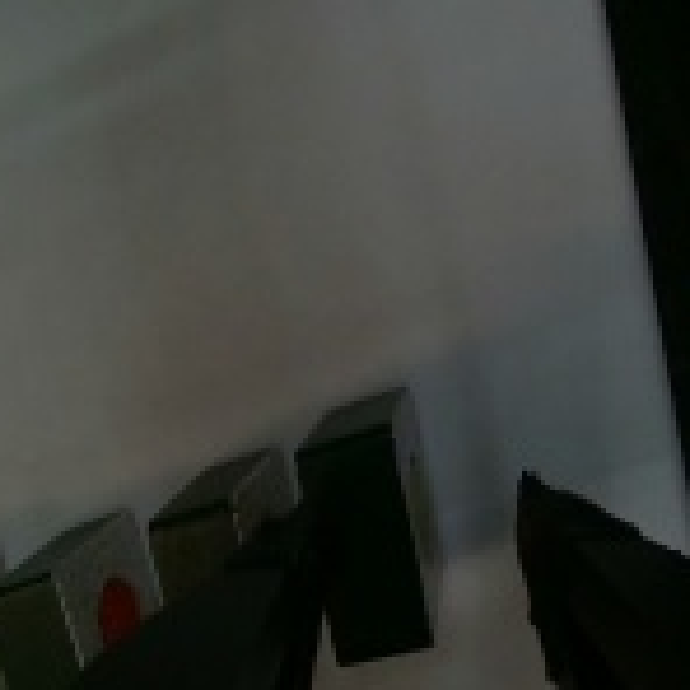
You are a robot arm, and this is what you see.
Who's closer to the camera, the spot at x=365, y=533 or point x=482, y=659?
The spot at x=365, y=533 is in front.

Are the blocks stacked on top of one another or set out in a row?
The blocks are set out in a row.

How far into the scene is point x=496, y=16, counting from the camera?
Somewhere near 17.1 cm.

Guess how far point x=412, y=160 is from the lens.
I'd estimate 17.6 cm.

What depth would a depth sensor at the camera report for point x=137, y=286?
I'd estimate 18.9 cm.

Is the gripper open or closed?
The gripper is open, with a gap between its two dark fingers.

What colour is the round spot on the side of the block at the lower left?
The round spot is red.

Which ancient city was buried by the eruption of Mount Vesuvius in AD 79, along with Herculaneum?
Pompeii

